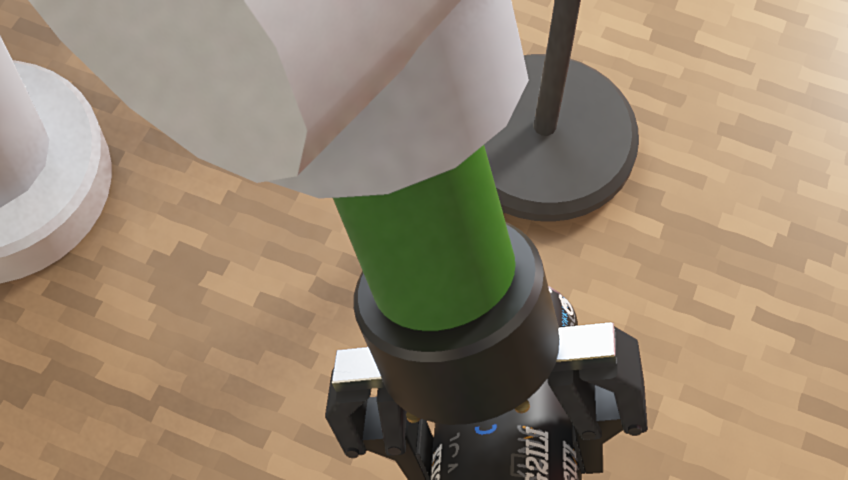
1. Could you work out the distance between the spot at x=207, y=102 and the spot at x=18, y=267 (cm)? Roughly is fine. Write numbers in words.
forty-three centimetres
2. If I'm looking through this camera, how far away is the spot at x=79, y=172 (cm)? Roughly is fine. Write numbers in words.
sixty-four centimetres
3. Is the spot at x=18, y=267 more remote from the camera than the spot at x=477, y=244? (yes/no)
yes
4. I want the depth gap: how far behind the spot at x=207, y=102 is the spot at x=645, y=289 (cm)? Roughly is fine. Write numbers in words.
forty-one centimetres
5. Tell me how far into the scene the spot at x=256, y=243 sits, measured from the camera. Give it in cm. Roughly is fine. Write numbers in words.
sixty-six centimetres
